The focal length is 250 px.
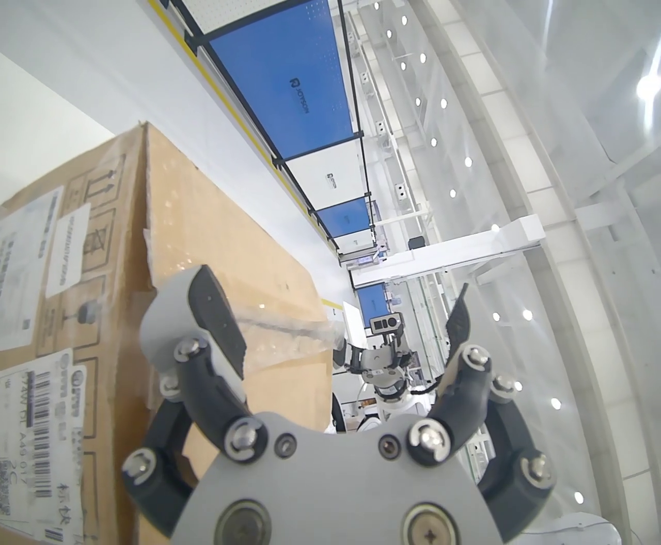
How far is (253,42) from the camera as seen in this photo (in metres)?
1.77

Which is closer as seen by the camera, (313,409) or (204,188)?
(204,188)

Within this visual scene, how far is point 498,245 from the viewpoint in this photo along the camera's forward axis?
469.6cm

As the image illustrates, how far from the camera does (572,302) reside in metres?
3.69

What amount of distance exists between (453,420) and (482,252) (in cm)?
560.4

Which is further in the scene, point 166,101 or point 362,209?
point 362,209

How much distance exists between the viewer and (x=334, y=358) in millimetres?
393

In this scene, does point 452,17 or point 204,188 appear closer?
point 204,188

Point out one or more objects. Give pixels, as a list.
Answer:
- crumpled tape (289, 330)

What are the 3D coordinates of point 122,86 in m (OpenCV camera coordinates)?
(-0.984, -0.848, 1.033)

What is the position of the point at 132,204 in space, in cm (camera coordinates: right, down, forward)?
(-10.6, -3.5, 12.2)

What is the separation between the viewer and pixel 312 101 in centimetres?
235.0

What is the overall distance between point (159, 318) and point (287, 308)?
0.19 meters

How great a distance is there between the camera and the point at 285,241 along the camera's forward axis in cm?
285.0

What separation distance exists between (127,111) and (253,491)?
1.57 m

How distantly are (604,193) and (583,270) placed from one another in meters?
1.23

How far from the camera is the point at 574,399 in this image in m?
3.87

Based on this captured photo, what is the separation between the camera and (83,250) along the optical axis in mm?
118
